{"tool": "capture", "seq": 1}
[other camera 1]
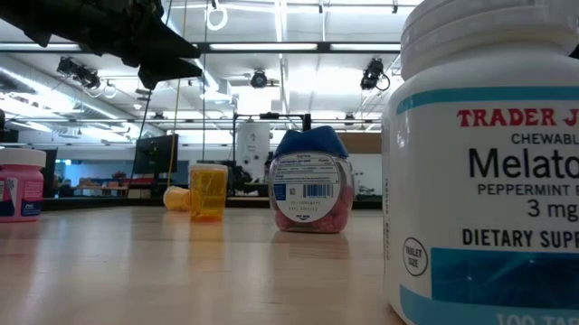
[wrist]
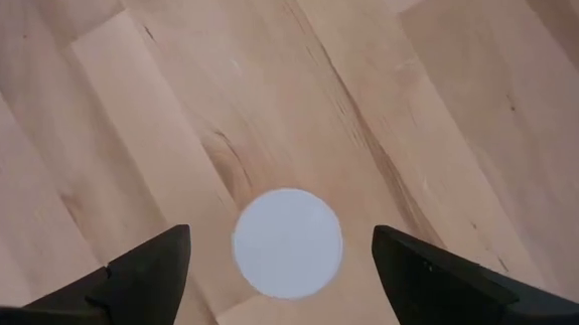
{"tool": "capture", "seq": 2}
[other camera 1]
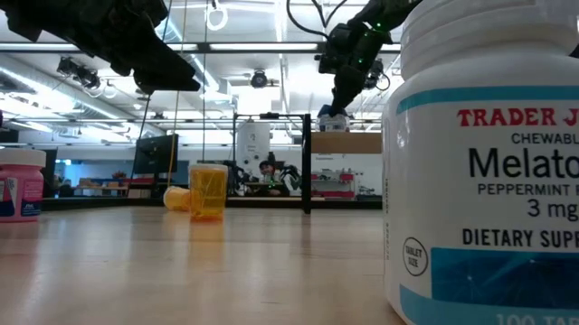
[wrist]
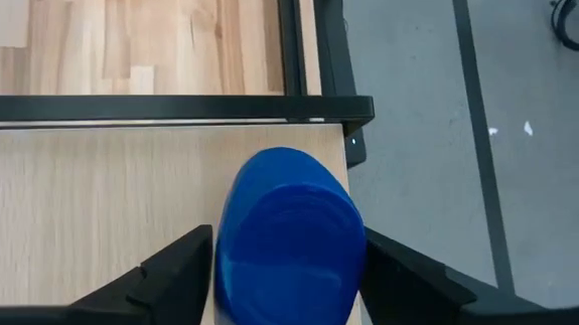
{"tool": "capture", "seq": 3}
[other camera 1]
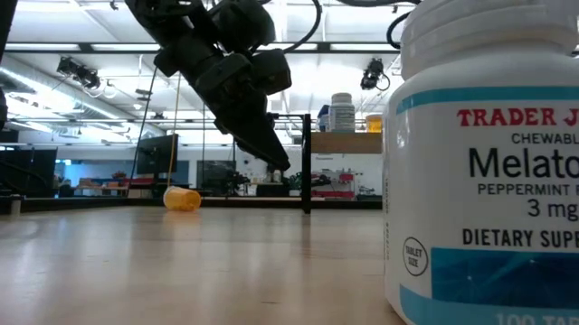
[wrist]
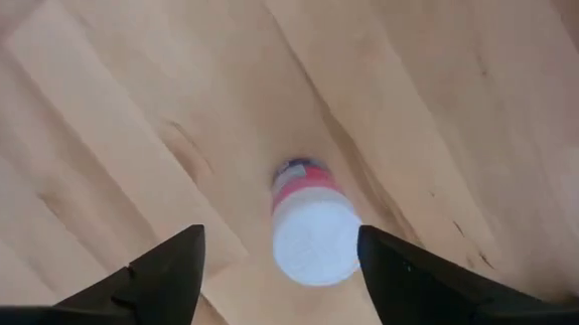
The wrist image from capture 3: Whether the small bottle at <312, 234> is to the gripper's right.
Yes
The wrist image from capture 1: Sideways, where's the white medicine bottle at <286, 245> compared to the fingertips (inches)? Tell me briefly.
For the white medicine bottle at <286, 245>: 0.1 inches right.
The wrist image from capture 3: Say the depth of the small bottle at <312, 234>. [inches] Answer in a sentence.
It's about 5.1 inches away.
